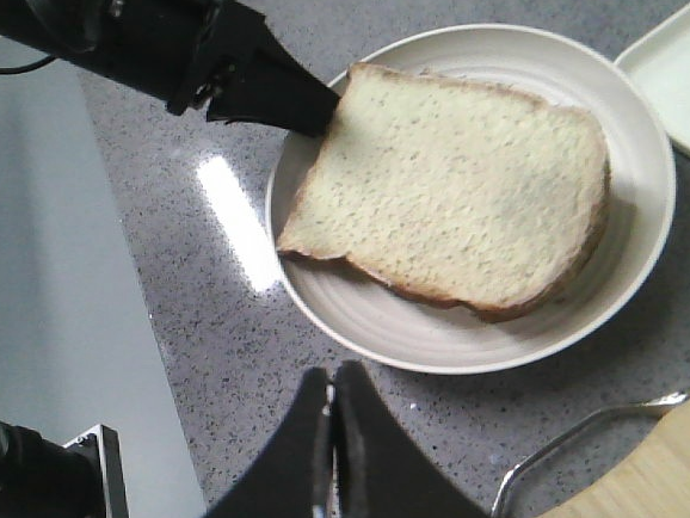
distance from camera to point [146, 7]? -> roughly 10.1 in
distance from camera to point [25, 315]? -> roughly 74.0 in
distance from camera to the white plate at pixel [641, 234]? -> roughly 11.0 in
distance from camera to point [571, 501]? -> roughly 9.4 in
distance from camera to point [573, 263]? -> roughly 10.0 in
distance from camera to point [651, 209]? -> roughly 11.0 in
